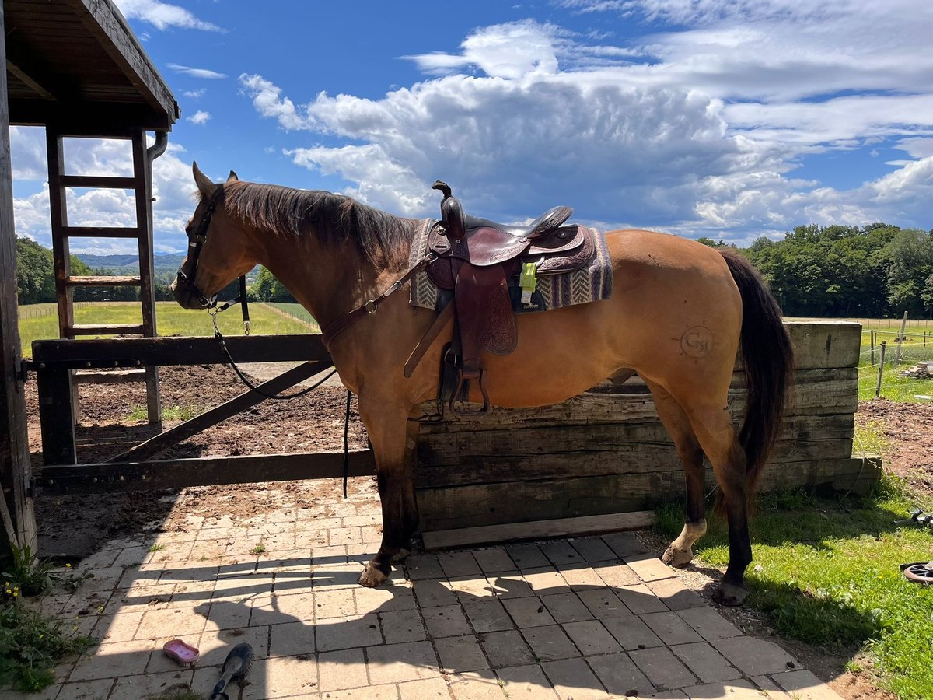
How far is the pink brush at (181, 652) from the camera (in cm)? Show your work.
Edges: (165, 643), (196, 661)
True span across the line of sight ≈ 16.7 cm
Span in pixels = √((196 - 165)² + (661 - 643)²) = 36 px
Focal length ≈ 560 px
Distance = focal length · true span / span in pixels = 560 · 16.7 / 36 = 259.8 cm
